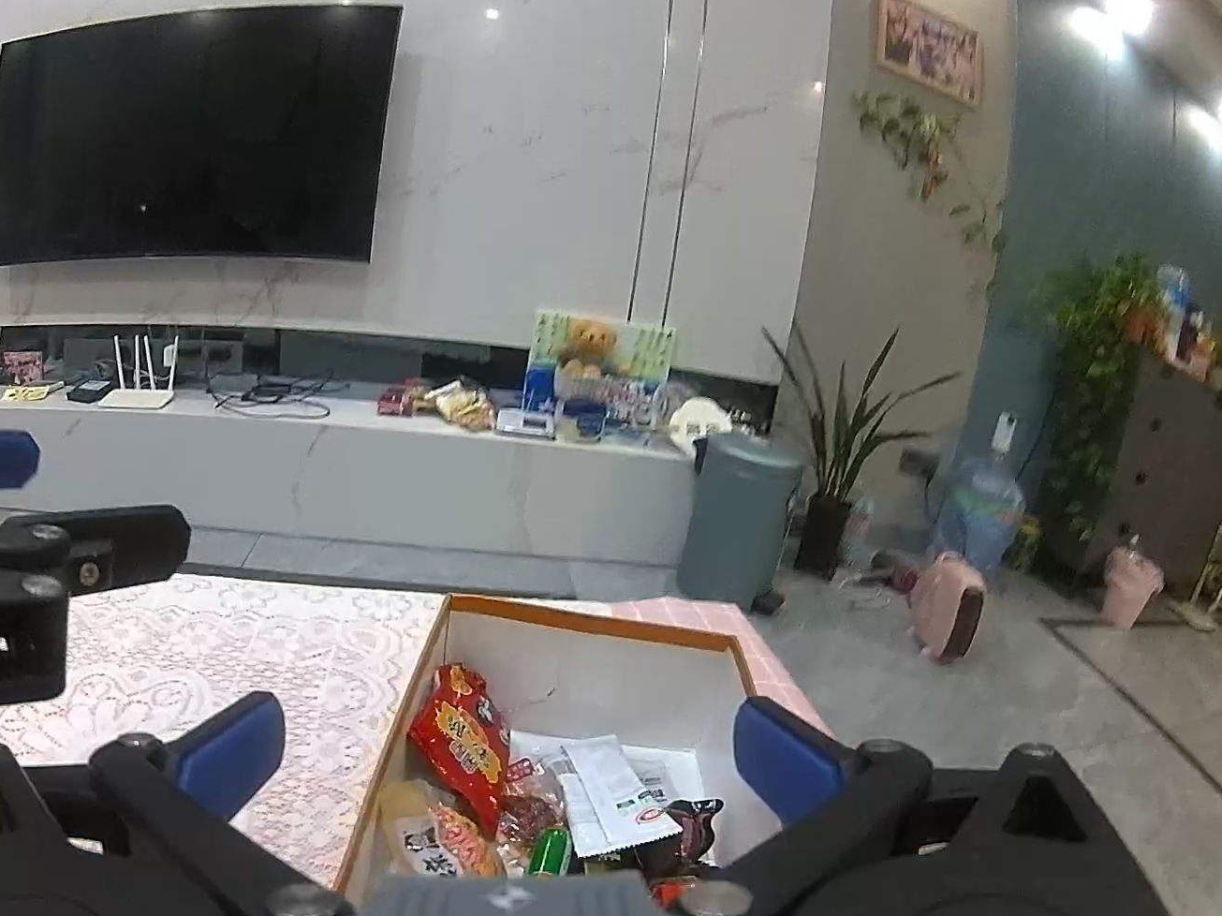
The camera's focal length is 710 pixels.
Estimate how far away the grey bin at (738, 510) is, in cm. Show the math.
Actual span ≈ 23.3 cm
Edges: (691, 508), (786, 531)
Span in the image = √((786 - 691)² + (531 - 508)²) = 98 px
Distance = focal length × actual span / span in the image = 710 × 23.3 / 98 = 168.8 cm
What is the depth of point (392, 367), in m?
1.885
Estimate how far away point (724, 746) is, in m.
0.457
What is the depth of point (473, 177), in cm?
160.8
